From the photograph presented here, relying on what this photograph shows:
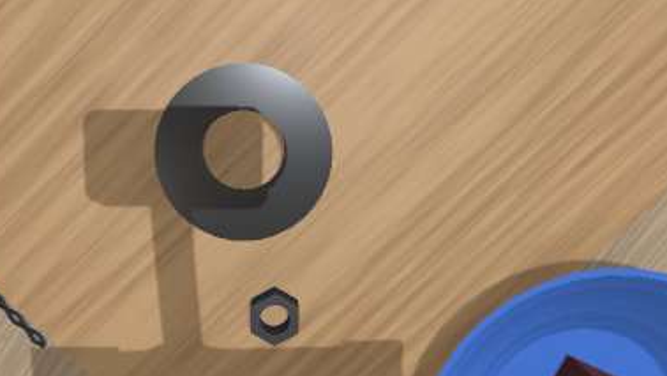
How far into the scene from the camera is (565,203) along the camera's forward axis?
0.945ft

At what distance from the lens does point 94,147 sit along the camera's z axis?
0.855ft

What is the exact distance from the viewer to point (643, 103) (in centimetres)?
28.6

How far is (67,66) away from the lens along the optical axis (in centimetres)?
25.5

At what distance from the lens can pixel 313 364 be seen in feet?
0.94

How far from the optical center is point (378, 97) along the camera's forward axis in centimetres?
27.2

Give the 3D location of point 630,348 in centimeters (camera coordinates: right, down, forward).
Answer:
(12.3, 6.7, 29.7)

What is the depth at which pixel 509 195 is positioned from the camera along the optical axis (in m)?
0.28

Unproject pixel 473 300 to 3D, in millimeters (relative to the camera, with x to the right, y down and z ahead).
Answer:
(58, 47, 290)

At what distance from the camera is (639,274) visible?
27.0 centimetres
